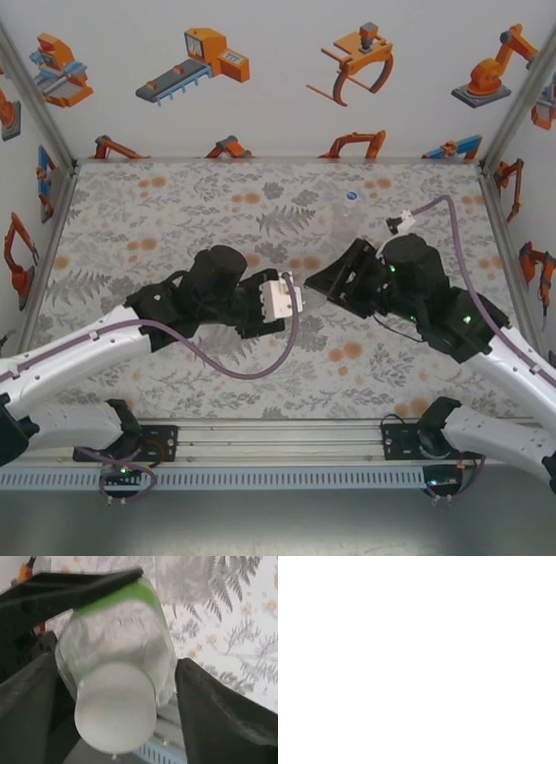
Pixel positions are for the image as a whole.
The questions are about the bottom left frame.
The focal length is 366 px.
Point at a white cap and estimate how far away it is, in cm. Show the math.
Location: (115, 715)
Edges: (115, 661), (115, 754)
Size in pixels = 754 - 661 = 93 px
Actual size ≈ 3.6 cm
Distance from the camera = focal length × actual size / size in pixels = 366 × 3.6 / 93 = 14.2 cm
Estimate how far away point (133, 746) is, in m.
0.141
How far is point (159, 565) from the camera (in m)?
0.502
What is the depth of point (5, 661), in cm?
21.2
